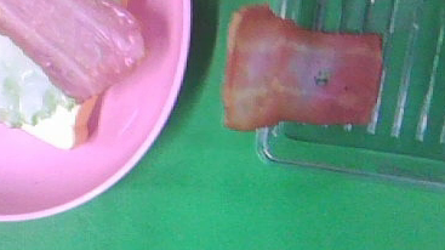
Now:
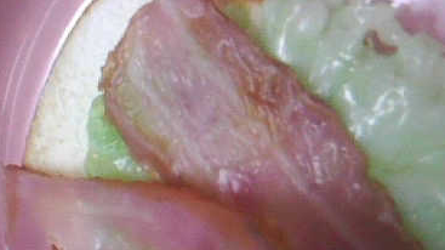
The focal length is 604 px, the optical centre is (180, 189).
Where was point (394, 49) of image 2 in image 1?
out of view
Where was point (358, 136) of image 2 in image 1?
out of view
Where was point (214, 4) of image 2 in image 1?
out of view
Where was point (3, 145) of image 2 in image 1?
out of view
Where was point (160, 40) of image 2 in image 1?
out of view
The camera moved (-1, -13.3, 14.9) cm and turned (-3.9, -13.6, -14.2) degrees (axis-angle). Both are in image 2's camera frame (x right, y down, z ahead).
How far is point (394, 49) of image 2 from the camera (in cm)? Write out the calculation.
Same point in image 1: out of view, so can't triangulate
Depth by eye: about 12.4 cm
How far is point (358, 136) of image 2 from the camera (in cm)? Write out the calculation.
Same point in image 1: out of view, so can't triangulate
Depth by eye: about 12.8 cm
